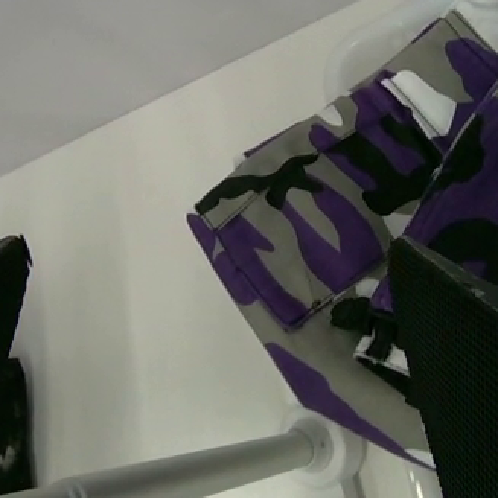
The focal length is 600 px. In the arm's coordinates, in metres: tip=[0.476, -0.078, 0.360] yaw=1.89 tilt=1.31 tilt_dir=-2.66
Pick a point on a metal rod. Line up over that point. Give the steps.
Metal rod: pixel (125, 494)
Spot straight below the gripper: (468, 351)
Error right in the picture ≈ -0.114 m
Error up in the picture ≈ -0.073 m
Picture right, in the arm's axes = (cos(yaw), sin(yaw)) = (cos(1.89), sin(1.89)) = (-0.314, 0.949)
Picture up, in the arm's axes = (-sin(yaw), cos(yaw)) = (-0.949, -0.314)
Move = error right × picture right + error up × picture up = -0.114 × (-0.314, 0.949) + (-0.073) × (-0.949, -0.314) = (0.105, -0.085) m
Target = tip + move = (0.476, -0.078) + (0.105, -0.085) = (0.581, -0.163) m
Length of the move = √(0.105² + (-0.085)²) = 0.135 m
Lined up already (within 0.02 m)? 0.135 ≥ 0.02, so no
